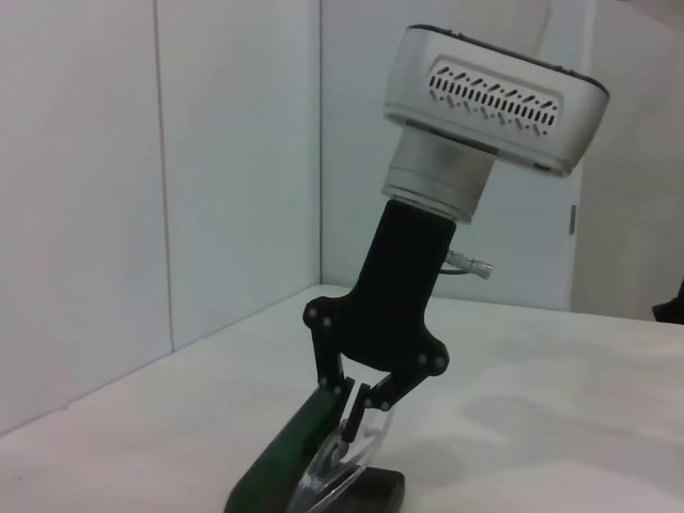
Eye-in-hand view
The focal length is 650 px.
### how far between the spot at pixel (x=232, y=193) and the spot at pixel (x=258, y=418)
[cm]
31.8 centimeters.

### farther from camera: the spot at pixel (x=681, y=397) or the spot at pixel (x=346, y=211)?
The spot at pixel (x=346, y=211).

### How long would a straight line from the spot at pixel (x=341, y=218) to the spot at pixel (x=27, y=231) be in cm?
55.6 centimeters.

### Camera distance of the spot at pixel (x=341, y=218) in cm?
103.1 centimeters.

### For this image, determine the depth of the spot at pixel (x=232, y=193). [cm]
80.9 centimeters.

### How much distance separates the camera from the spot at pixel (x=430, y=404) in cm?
62.4 centimeters.

